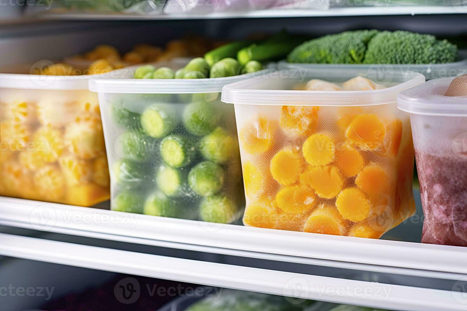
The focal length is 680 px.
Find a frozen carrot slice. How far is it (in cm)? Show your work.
Pixel: (322, 180)
Endpoints: (303, 172), (341, 188)
Size in the image = √((341 − 303)² + (188 − 172)²) = 41 px
Real size ≈ 3.1 cm
Depth = focal length × real size ÷ size in the image = 680 × 3.1 ÷ 41 = 51.4 cm
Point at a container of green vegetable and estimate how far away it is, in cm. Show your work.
Pixel: (172, 142)
Endpoints: (138, 67), (211, 221)
Size in the image = √((211 − 138)² + (221 − 67)²) = 170 px
Real size ≈ 14.0 cm
Depth = focal length × real size ÷ size in the image = 680 × 14.0 ÷ 170 = 56.0 cm
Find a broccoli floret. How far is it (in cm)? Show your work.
Pixel: (334, 48)
Endpoints: (287, 57), (377, 32)
Size in the image = √((377 − 287)² + (57 − 32)²) = 93 px
Real size ≈ 8.8 cm
Depth = focal length × real size ÷ size in the image = 680 × 8.8 ÷ 93 = 64.3 cm
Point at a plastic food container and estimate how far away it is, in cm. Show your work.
Pixel: (324, 154)
Endpoints: (222, 99), (411, 188)
Size in the image = √((411 − 222)² + (188 − 99)²) = 209 px
Real size ≈ 15.7 cm
Depth = focal length × real size ÷ size in the image = 680 × 15.7 ÷ 209 = 51.1 cm
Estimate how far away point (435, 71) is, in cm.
59.2
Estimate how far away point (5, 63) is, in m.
0.629
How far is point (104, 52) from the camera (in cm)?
70.4
